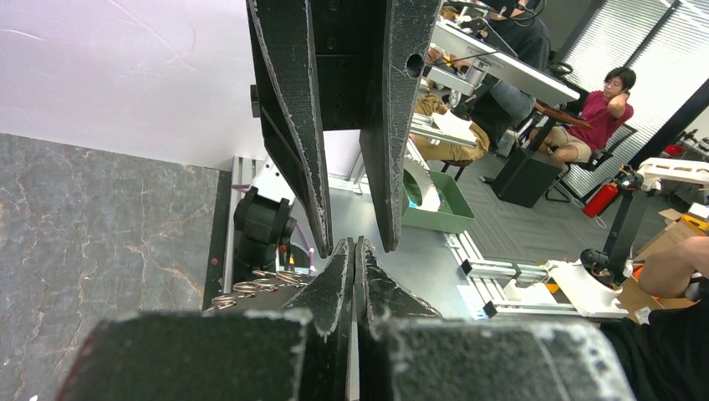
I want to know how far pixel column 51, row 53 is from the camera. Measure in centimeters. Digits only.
61.7
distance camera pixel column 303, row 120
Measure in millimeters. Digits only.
142
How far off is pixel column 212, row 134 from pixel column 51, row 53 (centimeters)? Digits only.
28.8
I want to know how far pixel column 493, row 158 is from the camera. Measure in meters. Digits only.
4.013
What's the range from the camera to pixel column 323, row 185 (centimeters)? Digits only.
14.9
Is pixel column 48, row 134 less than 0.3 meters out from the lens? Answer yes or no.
No.
